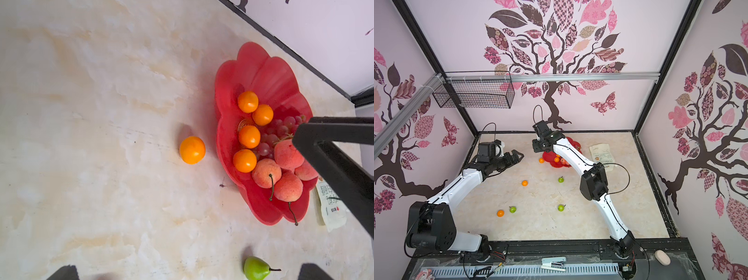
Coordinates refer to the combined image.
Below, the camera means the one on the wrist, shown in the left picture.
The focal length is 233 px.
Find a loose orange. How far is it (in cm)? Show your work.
Position in the image: (192, 149)
Edges: (185, 139), (200, 161)
Size in pixels = √((200 − 185)² + (161 − 139)²) = 27 px
True size ≈ 3.0 cm
Distance = focal length × true size / size in pixels = 233 × 3.0 / 27 = 25.9 cm
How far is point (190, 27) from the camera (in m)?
0.34
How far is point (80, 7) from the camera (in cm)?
24.8
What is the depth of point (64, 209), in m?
0.21
